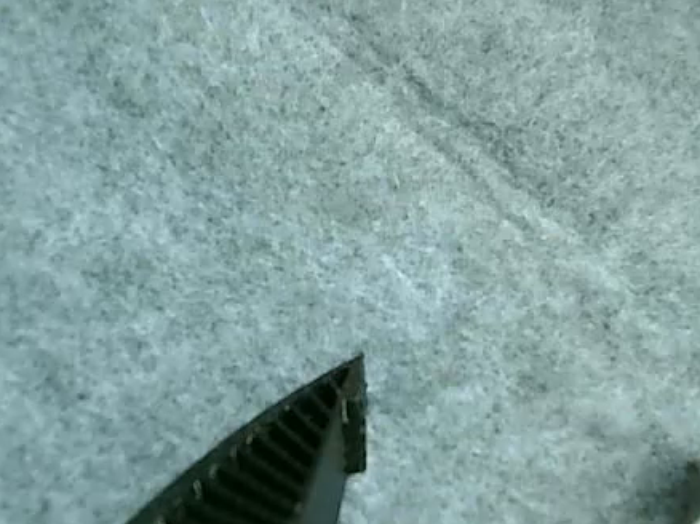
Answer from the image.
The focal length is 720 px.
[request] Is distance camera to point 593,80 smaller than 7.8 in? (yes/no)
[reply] Yes.
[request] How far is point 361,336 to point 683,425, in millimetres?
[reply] It's about 56 mm.
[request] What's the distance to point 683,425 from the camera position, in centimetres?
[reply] That's 11.8 cm.
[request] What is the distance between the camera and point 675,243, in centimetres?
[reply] 12.4 cm from the camera.
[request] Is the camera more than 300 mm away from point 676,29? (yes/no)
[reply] No.
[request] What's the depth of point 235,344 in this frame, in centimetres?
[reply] That's 11.8 cm.
